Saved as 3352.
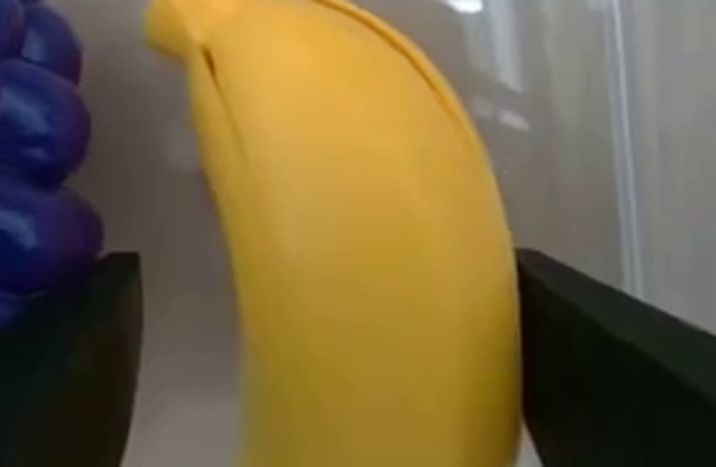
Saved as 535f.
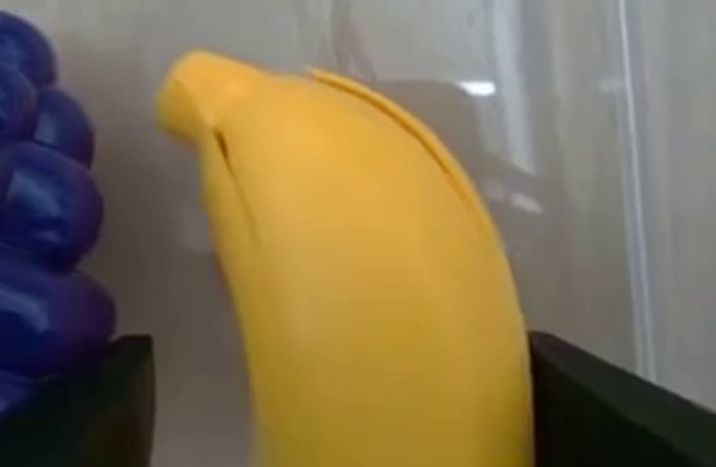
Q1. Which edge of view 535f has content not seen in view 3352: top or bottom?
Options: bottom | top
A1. top

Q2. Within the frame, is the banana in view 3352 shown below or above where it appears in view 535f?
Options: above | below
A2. above

